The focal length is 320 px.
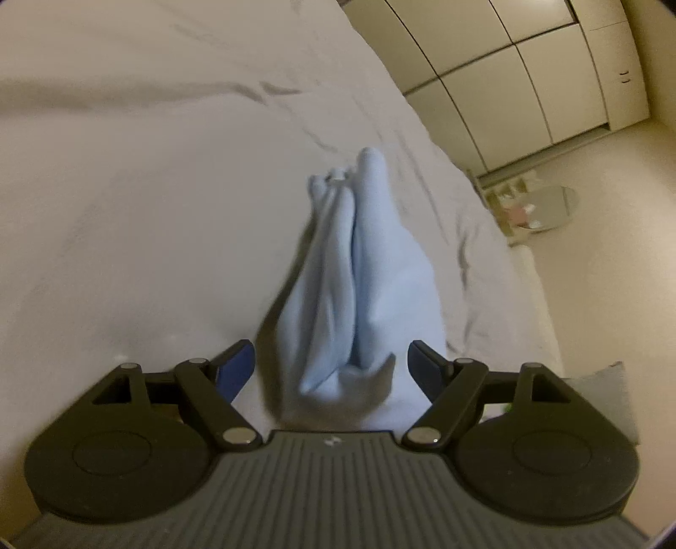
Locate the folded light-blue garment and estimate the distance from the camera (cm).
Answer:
(372, 270), 19.3 cm

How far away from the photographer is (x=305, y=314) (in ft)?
0.555

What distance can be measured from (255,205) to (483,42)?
84.98 inches

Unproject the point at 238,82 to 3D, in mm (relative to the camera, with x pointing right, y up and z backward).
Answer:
(-83, 163, -228)

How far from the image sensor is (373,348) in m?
0.166

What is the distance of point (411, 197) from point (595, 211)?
1821mm

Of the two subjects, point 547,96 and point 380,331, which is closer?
point 380,331

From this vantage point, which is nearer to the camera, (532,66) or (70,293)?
(70,293)

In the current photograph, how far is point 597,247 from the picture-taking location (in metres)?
1.411

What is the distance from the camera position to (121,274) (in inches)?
4.18

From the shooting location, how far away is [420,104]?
189.0cm

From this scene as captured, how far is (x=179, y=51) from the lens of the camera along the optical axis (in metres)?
0.172

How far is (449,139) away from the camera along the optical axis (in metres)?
2.042

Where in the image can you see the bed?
(148, 219)

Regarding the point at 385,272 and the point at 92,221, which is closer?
the point at 92,221

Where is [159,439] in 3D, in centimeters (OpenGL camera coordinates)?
(-3.8, -3.6, -5.4)

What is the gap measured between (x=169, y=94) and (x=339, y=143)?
0.865 ft

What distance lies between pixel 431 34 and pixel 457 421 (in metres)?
2.189

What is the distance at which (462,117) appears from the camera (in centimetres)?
189.7
